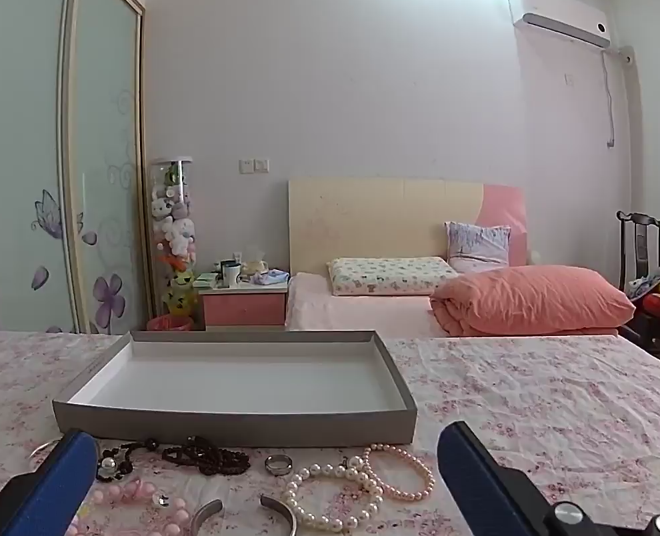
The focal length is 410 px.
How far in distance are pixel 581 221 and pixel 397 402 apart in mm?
2843

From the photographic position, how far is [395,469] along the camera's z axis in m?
0.29

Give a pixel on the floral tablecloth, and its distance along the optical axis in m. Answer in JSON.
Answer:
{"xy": [569, 431], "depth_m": 0.328}

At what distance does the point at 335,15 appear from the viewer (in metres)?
2.24

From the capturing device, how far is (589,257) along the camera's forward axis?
2606 millimetres

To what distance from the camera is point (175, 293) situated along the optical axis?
7.252ft

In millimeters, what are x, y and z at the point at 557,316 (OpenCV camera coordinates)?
(762, 138, 1215)

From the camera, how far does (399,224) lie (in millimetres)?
2394

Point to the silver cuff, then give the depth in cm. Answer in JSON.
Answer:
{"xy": [244, 535], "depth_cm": 21.6}

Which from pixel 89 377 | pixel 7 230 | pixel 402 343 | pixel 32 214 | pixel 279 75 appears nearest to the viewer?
pixel 89 377

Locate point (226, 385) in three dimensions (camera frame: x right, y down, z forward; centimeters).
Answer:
(-11.2, 12.7, 42.6)

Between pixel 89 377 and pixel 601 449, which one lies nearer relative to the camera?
pixel 601 449

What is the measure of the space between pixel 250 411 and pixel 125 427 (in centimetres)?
12.3

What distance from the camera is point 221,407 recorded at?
380 millimetres

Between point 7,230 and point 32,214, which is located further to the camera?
point 32,214

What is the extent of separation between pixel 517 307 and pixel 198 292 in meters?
1.57

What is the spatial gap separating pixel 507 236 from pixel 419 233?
1.827 ft

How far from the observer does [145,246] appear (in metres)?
2.33

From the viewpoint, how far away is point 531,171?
2.48 m

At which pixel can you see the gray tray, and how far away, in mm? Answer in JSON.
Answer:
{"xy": [236, 418], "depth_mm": 306}
